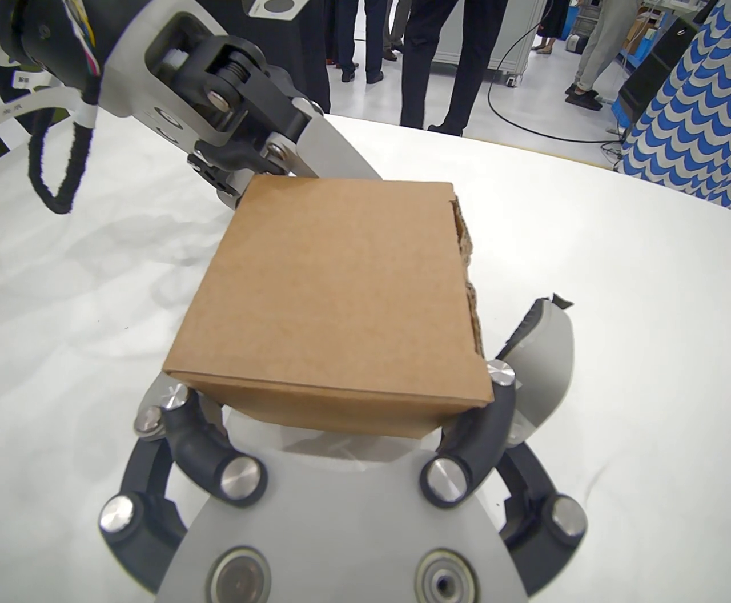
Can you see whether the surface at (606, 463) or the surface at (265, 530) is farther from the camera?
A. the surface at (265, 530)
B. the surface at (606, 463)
B. the surface at (606, 463)
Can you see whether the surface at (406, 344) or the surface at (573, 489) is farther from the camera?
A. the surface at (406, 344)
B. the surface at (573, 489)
B. the surface at (573, 489)
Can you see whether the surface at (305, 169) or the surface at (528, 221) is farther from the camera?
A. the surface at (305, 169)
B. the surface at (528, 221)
B. the surface at (528, 221)
